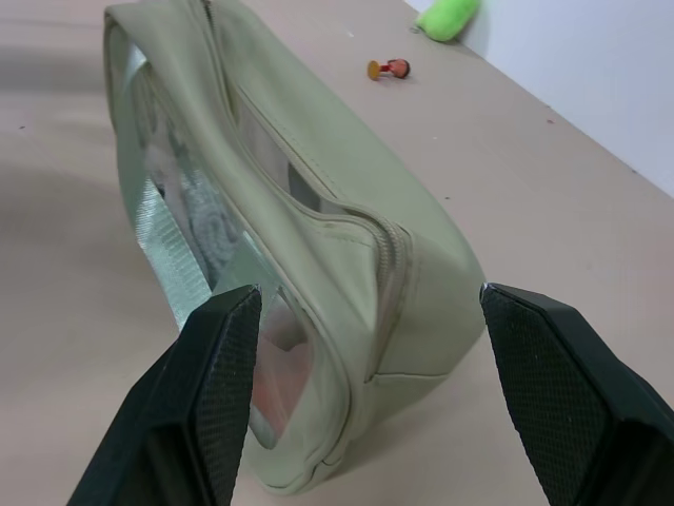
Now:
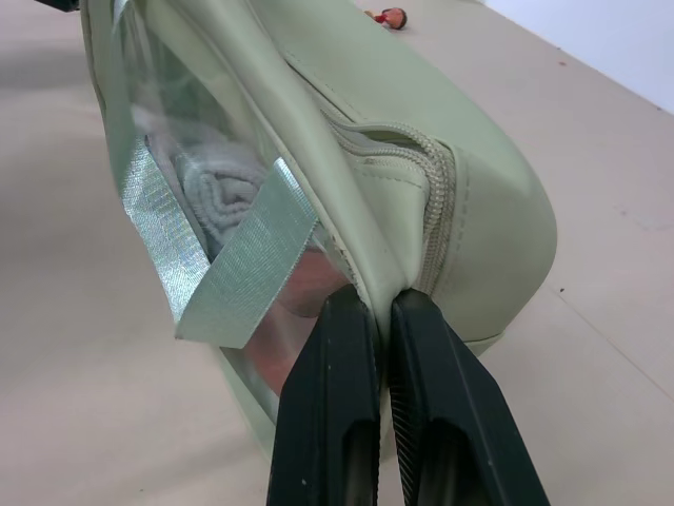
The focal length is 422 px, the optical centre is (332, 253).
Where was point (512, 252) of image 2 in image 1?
[448, 313]
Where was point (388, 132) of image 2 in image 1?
[357, 215]
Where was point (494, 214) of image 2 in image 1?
[433, 284]
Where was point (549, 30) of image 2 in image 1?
[541, 88]
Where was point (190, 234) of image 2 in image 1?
[194, 264]
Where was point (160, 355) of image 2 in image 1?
hidden
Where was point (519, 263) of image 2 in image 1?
[455, 321]
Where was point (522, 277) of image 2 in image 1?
[458, 332]
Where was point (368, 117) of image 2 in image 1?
[347, 195]
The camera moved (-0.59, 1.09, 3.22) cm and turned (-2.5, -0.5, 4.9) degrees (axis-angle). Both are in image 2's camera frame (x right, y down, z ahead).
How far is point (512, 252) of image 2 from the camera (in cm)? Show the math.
Match in image 1: (448, 313)
Lens distortion: small
With the camera's turn undone = (448, 313) rotated by (2.5, 0.5, -4.9) degrees = (455, 284)
Disparity in x = 455 − 512 = -57 px
Pixels from centre = 455 − 332 = 123 px
Depth = (focal length × move right − pixels from centre × move ahead) ÷ disparity = (422 × (-0.59) − 123 × 3.22) ÷ (-57) = (-248.98 − 396.06) ÷ (-57) = -645.04 ÷ (-57) = 11.3 cm
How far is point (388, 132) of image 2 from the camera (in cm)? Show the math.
Match in image 1: (357, 215)
Lens distortion: small
With the camera's turn undone = (357, 215) rotated by (2.5, 0.5, -4.9) degrees = (357, 194)
Disparity in y = 194 − 132 = 62 px
Pixels from centre = 194 − 253 = -59 px
Depth = (focal length × move down − pixels from centre × move ahead) ÷ disparity = (422 × 1.09 − (-59) × 3.22) ÷ 62 = (459.98 − (-189.98)) ÷ 62 = 649.96 ÷ 62 = 10.5 cm
